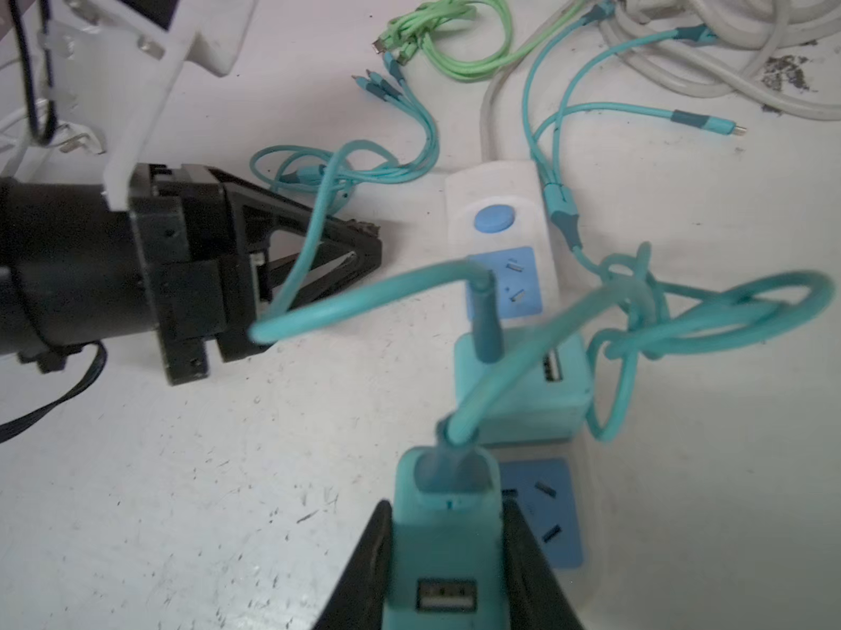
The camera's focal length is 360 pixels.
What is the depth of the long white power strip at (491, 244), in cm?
17.6
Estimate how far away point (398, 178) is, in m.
0.23
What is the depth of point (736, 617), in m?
0.13
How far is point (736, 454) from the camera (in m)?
0.15
